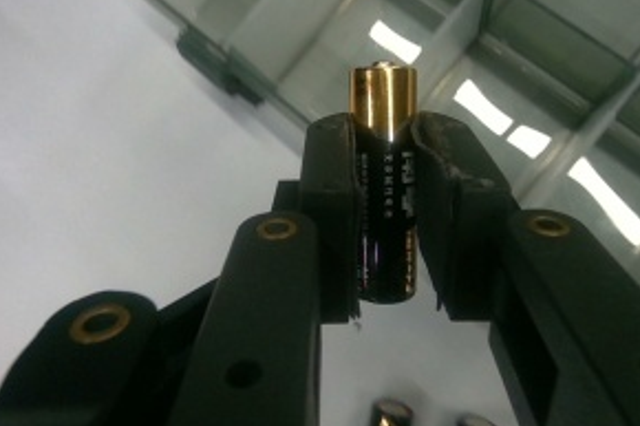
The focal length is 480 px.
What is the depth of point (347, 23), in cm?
17.5
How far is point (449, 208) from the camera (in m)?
0.073
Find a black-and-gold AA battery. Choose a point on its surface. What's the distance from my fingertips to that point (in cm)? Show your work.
Where the fingertips would meet: pixel (385, 202), depth ≈ 11.2 cm
Black-and-gold AA battery: pixel (382, 89), depth ≈ 8.6 cm
Ahead = object depth - fingertip depth = 8.6 - 11.2 = -2.6 cm
Right of the fingertips ≈ -0.3 cm
Down from the fingertips ≈ -2.2 cm
Straight-line distance = √(ahead² + right² + down²) = √((-2.6)² + (-0.3)² + (-2.2)²) = 3.4 cm
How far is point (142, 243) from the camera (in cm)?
18.0
